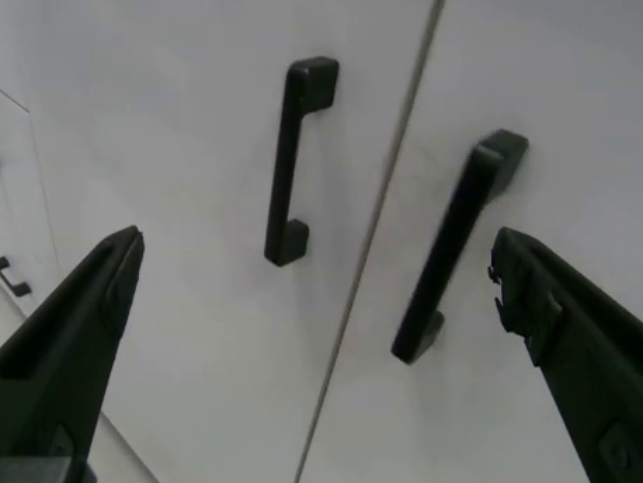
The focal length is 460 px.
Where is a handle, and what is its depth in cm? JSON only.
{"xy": [496, 155], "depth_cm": 13.7}
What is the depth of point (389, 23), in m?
0.167
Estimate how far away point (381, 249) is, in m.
0.206
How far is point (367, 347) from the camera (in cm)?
23.5
